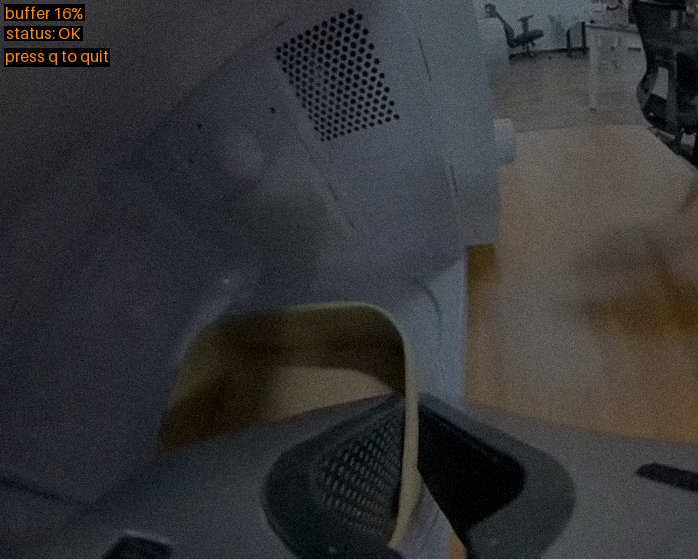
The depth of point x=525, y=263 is 7.7 in.
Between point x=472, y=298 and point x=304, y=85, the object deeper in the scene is point x=472, y=298.
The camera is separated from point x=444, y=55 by 4.2 in.
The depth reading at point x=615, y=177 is 7.2 in.
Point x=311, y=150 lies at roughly 6.1 in from the camera.
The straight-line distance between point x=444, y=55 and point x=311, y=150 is 3.9 in.
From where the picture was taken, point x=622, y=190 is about 6.8 in away.
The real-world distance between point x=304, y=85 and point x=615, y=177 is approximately 13.7 in.
